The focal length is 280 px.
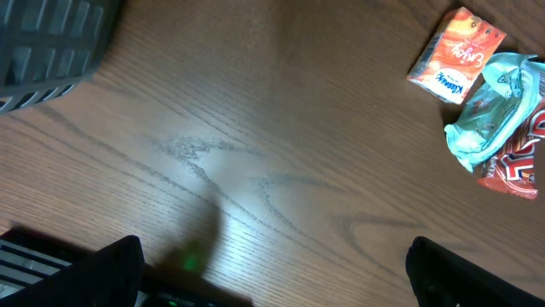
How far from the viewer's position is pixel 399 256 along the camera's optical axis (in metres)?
0.351

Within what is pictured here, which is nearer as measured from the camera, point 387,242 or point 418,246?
point 418,246

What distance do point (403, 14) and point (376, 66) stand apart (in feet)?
0.178

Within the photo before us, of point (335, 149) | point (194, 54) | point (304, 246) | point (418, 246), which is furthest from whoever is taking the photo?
point (304, 246)

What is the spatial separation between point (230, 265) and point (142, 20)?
0.958 ft

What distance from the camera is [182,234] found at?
334 mm

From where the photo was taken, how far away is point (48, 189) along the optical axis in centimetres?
31.4

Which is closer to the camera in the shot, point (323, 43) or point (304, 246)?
point (323, 43)

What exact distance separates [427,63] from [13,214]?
1.578ft

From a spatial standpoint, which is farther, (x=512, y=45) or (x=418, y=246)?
(x=512, y=45)

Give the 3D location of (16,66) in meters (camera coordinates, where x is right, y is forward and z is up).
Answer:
(-0.154, 0.164, 0.052)

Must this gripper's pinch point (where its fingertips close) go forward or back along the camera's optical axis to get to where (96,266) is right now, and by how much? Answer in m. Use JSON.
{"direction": "back", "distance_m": 0.022}

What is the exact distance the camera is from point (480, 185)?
0.327 m

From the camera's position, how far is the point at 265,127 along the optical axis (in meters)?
0.300

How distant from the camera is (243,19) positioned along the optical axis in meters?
0.270

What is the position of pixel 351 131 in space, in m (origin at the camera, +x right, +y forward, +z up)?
(0.085, 0.304, 0.024)

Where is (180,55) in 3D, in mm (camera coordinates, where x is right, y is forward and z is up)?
(-95, 277, 98)

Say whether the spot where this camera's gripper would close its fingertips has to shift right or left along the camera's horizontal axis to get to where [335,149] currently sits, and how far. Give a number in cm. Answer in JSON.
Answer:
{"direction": "right", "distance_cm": 7.0}

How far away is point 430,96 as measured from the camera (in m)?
0.296

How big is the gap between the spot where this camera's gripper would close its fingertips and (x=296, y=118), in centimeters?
21.7

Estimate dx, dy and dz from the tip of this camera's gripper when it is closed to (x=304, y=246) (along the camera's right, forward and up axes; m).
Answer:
(0.038, 0.248, -0.081)

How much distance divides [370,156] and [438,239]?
14.7cm

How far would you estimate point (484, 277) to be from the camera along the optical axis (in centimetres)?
6.4

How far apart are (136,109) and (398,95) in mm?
278

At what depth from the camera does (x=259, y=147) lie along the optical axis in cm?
30.6

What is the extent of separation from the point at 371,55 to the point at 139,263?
0.275m

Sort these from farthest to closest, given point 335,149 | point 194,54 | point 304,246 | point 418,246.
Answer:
1. point 304,246
2. point 335,149
3. point 194,54
4. point 418,246
